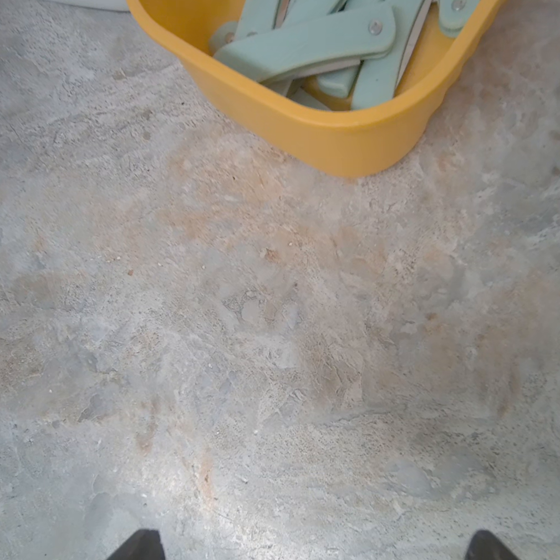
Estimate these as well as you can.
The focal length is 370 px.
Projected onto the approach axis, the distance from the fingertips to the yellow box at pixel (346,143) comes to 117 millimetres.
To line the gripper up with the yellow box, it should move 14 millimetres right and 84 millimetres up.
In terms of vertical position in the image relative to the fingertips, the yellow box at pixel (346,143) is further up.
